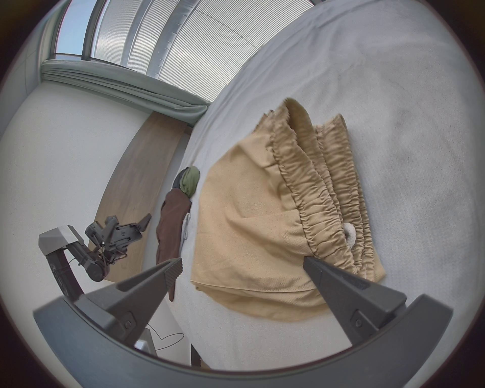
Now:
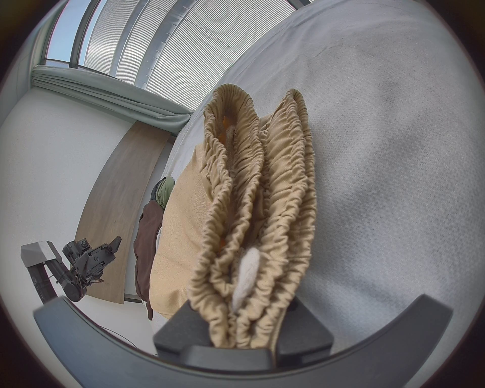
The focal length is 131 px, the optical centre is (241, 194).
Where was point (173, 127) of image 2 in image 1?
[190, 118]
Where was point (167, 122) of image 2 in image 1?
[184, 113]
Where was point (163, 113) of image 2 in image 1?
[180, 104]
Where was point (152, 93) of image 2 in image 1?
[168, 84]
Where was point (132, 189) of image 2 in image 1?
[151, 178]
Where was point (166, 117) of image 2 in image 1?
[183, 108]
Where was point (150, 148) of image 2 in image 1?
[167, 138]
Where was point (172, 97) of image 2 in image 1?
[189, 88]
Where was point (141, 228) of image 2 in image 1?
[165, 215]
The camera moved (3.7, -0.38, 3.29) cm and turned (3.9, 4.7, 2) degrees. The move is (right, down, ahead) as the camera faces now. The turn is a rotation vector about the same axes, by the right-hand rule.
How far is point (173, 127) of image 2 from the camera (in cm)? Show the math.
Match in image 1: (190, 118)
Lens distortion: too large to triangulate
Depth by eye ≈ 107.3 cm
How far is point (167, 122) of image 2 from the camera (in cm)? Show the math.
Match in image 1: (184, 113)
Lens distortion: too large to triangulate
Depth by eye ≈ 100.9 cm
